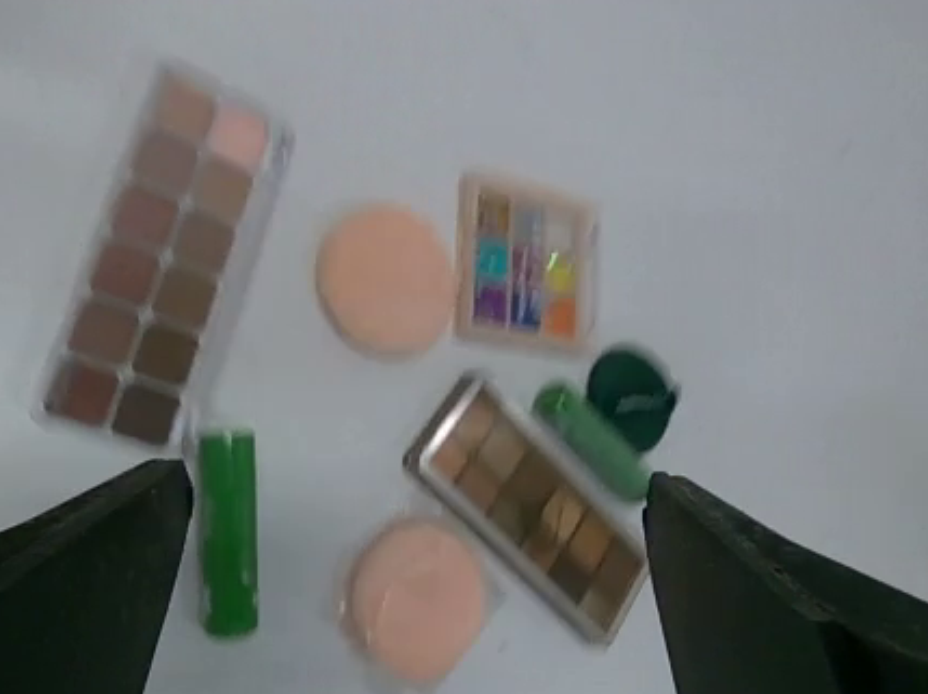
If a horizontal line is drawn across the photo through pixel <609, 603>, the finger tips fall above it.
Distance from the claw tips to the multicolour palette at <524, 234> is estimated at 9.5 inches.
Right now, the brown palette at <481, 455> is 7.9 inches from the gripper tips.
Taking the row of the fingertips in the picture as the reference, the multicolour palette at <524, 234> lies above it.
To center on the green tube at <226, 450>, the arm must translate left.
